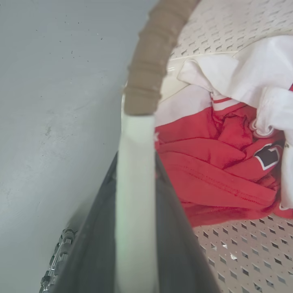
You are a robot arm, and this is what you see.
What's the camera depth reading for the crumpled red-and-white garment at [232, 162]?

around 218 millimetres

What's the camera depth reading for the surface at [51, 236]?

around 247 millimetres

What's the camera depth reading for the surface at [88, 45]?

around 213 millimetres

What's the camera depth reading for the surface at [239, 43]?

around 202 millimetres

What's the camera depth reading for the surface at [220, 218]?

around 225 millimetres

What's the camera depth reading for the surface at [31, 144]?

around 222 millimetres

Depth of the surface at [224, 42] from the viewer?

around 199 millimetres

